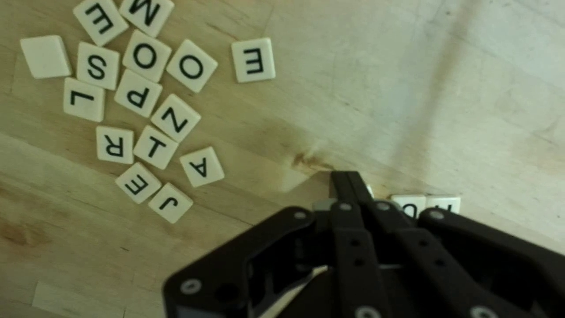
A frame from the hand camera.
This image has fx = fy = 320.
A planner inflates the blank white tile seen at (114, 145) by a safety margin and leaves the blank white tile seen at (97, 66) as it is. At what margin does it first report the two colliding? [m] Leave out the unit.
0.020
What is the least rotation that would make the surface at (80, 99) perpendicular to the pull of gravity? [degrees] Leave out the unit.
1
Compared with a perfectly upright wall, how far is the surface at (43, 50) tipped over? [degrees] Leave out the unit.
88
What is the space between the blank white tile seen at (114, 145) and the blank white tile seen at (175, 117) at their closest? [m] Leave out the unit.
0.013
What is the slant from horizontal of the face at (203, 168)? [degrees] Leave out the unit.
1
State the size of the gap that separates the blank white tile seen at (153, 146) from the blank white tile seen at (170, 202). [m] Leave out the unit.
0.010
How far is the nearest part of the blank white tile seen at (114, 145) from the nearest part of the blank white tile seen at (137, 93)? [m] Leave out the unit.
0.011
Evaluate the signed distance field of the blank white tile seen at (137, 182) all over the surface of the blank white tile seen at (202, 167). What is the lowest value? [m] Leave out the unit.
0.016
